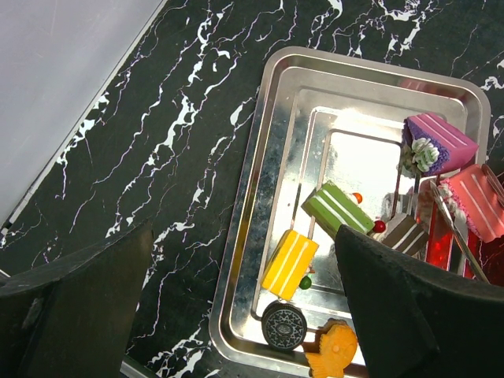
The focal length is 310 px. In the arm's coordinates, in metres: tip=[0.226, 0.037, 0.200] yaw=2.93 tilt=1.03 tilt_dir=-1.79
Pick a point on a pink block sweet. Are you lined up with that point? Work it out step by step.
Pink block sweet: at (473, 193)
Spot straight below the gripper: (243, 235)
Error right in the picture ≈ 0.222 m
Error up in the picture ≈ 0.039 m
Picture right, in the arm's axes = (cos(yaw), sin(yaw)) = (cos(2.93), sin(2.93)) = (-0.978, 0.210)
Picture up, in the arm's axes = (-sin(yaw), cos(yaw)) = (-0.210, -0.978)
Move = error right × picture right + error up × picture up = 0.222 × (-0.978, 0.210) + 0.039 × (-0.210, -0.978) = (-0.225, 0.008) m
New position = tip + move = (0.226, 0.037) + (-0.225, 0.008) = (0.001, 0.045) m
Distance to move = √((-0.225)² + 0.008²) = 0.225 m
Lined up (within 0.02 m)? 0.225 ≥ 0.02, so no
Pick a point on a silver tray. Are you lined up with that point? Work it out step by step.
Silver tray: at (331, 112)
Spot straight below the gripper: (243, 235)
Error right in the picture ≈ 0.101 m
Error up in the picture ≈ 0.139 m
Picture right, in the arm's axes = (cos(yaw), sin(yaw)) = (cos(2.93), sin(2.93)) = (-0.978, 0.210)
Picture up, in the arm's axes = (-sin(yaw), cos(yaw)) = (-0.210, -0.978)
Move = error right × picture right + error up × picture up = 0.101 × (-0.978, 0.210) + 0.139 × (-0.210, -0.978) = (-0.128, -0.115) m
New position = tip + move = (0.226, 0.037) + (-0.128, -0.115) = (0.098, -0.078) m
Distance to move = √((-0.128)² + (-0.115)²) = 0.172 m
Lined up (within 0.02 m)? 0.172 ≥ 0.02, so no
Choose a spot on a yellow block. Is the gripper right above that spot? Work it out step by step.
Yellow block: at (287, 265)
Spot straight below the gripper: (243, 235)
Error right in the picture ≈ 0.044 m
Error up in the picture ≈ -0.029 m
Picture right, in the arm's axes = (cos(yaw), sin(yaw)) = (cos(2.93), sin(2.93)) = (-0.978, 0.210)
Picture up, in the arm's axes = (-sin(yaw), cos(yaw)) = (-0.210, -0.978)
Move = error right × picture right + error up × picture up = 0.044 × (-0.978, 0.210) + (-0.029) × (-0.210, -0.978) = (-0.037, 0.038) m
New position = tip + move = (0.226, 0.037) + (-0.037, 0.038) = (0.189, 0.075) m
Distance to move = √((-0.037)² + 0.038²) = 0.053 m
Lined up (within 0.02 m)? 0.053 ≥ 0.02, so no
